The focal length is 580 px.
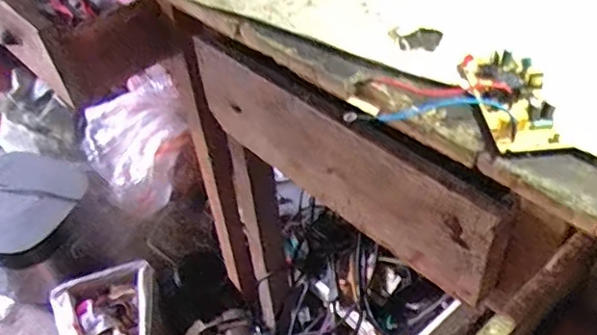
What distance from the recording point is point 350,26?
510 millimetres

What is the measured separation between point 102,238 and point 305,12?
0.829 meters

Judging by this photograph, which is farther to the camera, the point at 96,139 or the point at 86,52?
the point at 96,139

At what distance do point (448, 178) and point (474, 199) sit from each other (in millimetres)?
26

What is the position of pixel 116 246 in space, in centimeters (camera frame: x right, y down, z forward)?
(-38.2, 16.7, 122.8)

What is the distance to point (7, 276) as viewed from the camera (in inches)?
46.54

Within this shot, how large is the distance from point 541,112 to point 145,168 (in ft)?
3.179

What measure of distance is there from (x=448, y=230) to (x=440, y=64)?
0.464 feet

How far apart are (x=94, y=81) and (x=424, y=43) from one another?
49.5 cm

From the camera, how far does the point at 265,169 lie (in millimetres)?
926

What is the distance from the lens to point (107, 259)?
121.6cm

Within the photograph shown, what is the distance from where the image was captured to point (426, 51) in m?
0.477

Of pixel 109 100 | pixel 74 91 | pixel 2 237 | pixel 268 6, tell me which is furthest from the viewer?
pixel 109 100

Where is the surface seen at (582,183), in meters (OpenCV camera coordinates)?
(0.179, 0.010, 0.369)

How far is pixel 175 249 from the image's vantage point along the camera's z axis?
126.8cm

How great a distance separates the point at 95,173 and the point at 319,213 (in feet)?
1.726

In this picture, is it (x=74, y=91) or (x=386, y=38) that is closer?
(x=386, y=38)

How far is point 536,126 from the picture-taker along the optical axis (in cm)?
38.8

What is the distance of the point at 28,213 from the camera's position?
3.795 ft

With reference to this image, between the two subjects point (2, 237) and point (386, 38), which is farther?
point (2, 237)

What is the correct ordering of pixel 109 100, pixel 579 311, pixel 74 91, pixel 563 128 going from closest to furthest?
pixel 563 128 → pixel 579 311 → pixel 74 91 → pixel 109 100

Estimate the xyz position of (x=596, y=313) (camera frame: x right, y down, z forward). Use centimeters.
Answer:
(23.2, 11.3, 45.3)

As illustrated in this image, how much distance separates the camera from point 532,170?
37.8 cm
